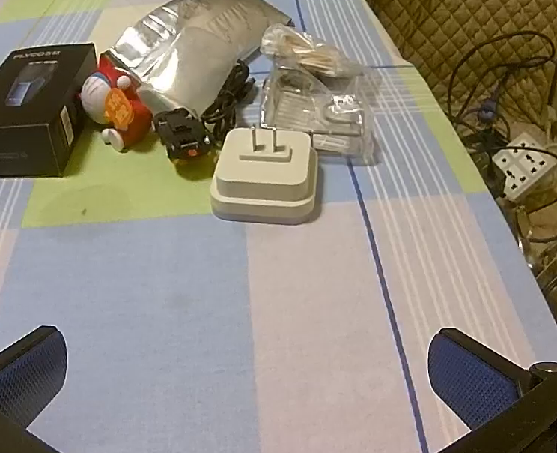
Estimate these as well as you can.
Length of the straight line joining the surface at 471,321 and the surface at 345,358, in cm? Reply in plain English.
I'd say 7.3 cm.

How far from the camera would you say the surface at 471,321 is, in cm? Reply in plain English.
The camera is 28.7 cm from the surface at 471,321.

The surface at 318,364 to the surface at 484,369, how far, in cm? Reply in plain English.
roughly 17.2 cm

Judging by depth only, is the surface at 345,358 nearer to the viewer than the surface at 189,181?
Yes.

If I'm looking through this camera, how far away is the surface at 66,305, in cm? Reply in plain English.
It's about 29.5 cm away.

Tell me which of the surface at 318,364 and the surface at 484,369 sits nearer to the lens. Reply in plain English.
It's the surface at 484,369.

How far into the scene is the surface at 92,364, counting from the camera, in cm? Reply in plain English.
Around 26.9 cm.

